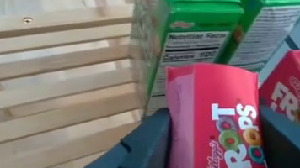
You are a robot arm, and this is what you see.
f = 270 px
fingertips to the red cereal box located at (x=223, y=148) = 2.8 centimetres
